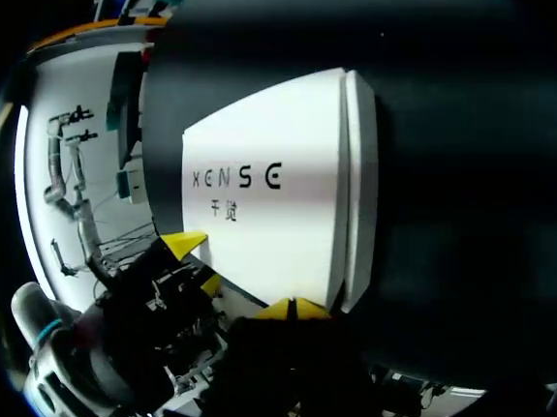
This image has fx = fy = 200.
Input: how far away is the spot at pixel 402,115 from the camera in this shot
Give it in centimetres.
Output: 10.0
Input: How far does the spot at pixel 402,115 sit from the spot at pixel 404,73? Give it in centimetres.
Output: 3.1
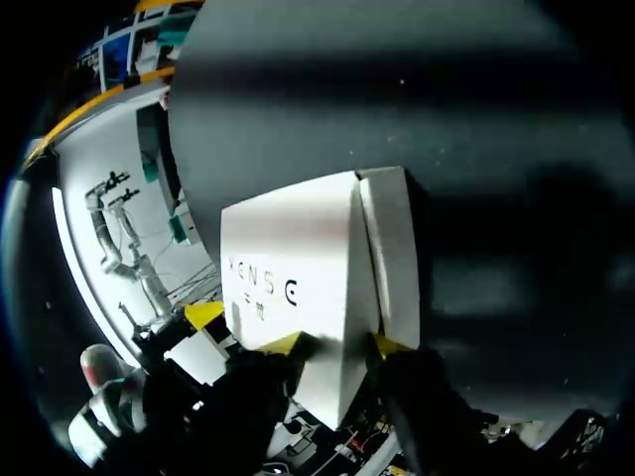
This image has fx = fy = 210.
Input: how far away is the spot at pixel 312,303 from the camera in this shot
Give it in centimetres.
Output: 11.0
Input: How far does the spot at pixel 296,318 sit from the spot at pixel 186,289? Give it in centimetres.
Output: 212.8
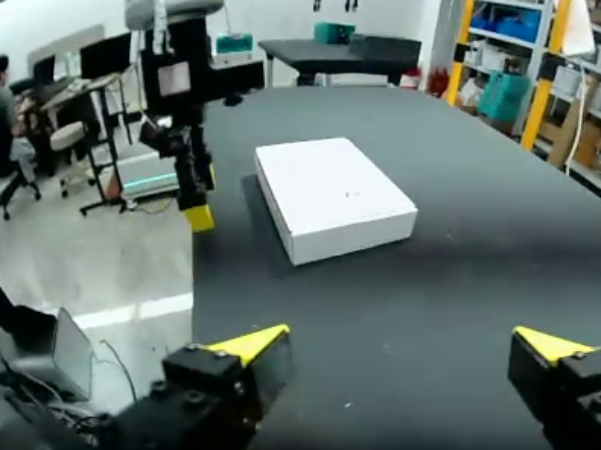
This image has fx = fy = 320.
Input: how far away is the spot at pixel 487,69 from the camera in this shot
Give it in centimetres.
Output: 256.2
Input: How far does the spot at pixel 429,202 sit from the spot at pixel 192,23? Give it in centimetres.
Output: 36.3
